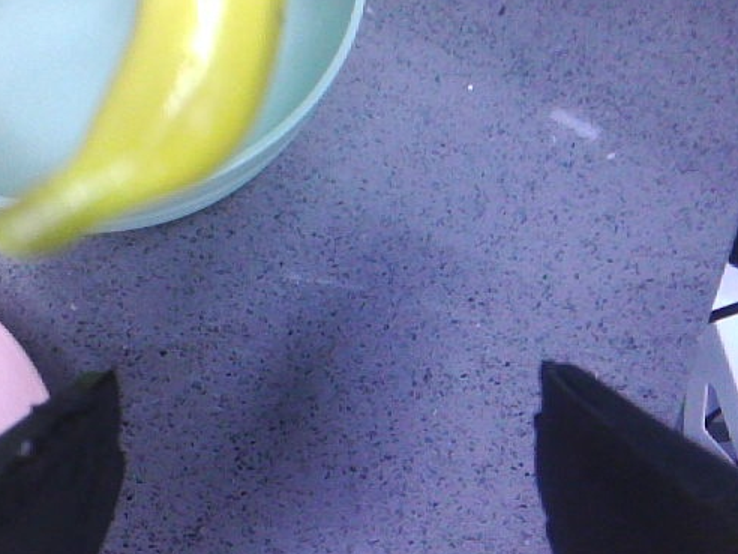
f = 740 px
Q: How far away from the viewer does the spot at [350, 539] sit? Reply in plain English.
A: The camera is 29.3 centimetres from the spot at [350, 539].
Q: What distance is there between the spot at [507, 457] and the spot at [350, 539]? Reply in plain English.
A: I get 7.3 centimetres.
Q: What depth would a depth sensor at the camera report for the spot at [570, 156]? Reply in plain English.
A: The spot at [570, 156] sits about 36.4 centimetres away.
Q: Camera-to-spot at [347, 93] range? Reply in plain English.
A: 35.3 centimetres.
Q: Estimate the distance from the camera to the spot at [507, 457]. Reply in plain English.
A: 31.4 centimetres, roughly.
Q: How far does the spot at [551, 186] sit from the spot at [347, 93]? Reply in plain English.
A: Close to 10.7 centimetres.
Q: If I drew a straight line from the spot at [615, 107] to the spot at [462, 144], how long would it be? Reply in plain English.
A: I'd say 8.4 centimetres.
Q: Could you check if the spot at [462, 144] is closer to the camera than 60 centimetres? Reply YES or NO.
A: YES
